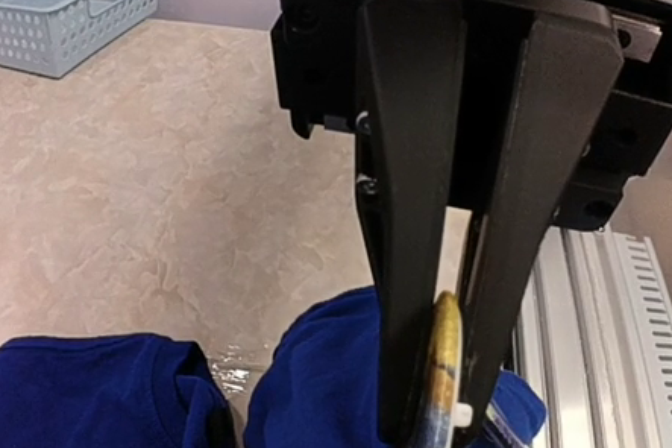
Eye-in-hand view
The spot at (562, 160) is 22.1 centimetres above the table.
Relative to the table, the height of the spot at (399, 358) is 19.7 centimetres.
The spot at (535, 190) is 21.8 centimetres above the table.
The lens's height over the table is 26.9 centimetres.
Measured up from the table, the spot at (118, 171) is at 0.0 centimetres.
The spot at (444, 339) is 20.7 centimetres above the table.
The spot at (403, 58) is 22.7 centimetres above the table.
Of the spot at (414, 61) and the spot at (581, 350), the spot at (414, 61) is higher.
